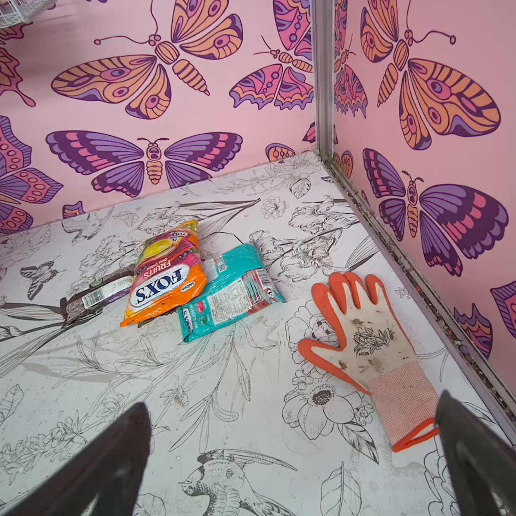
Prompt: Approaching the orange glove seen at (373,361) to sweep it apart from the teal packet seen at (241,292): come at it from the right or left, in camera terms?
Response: left

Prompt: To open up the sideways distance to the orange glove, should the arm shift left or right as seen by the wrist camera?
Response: left

